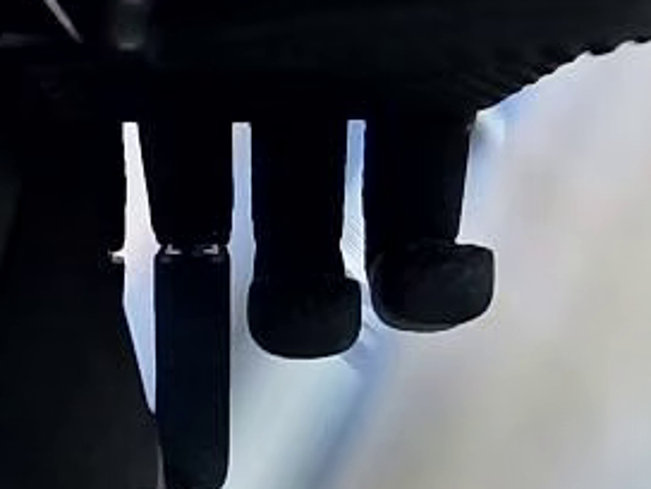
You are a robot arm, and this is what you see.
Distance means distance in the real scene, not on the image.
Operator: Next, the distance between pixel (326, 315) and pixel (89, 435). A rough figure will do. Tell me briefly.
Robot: Around 66 millimetres, point to point.
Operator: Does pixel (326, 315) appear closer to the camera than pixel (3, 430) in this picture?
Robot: no
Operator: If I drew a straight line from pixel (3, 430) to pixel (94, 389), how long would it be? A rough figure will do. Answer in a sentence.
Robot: It comes to 11 millimetres.
